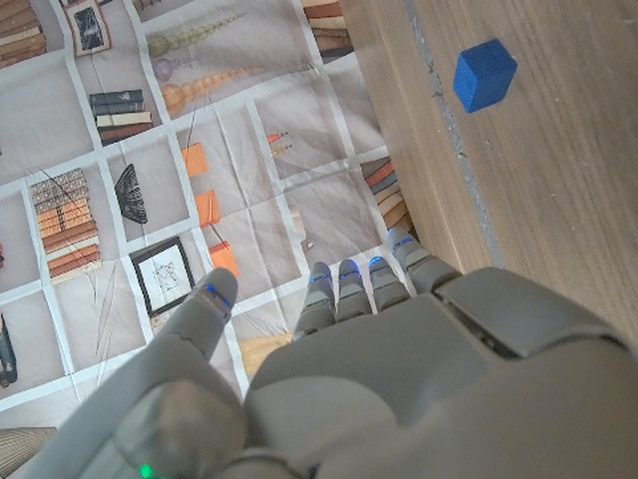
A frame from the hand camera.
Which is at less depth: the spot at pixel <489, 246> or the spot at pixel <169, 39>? the spot at pixel <489, 246>
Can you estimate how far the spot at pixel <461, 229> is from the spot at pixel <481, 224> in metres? 0.049 meters
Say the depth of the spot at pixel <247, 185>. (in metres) 0.547 meters
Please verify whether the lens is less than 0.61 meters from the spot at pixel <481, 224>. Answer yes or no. yes
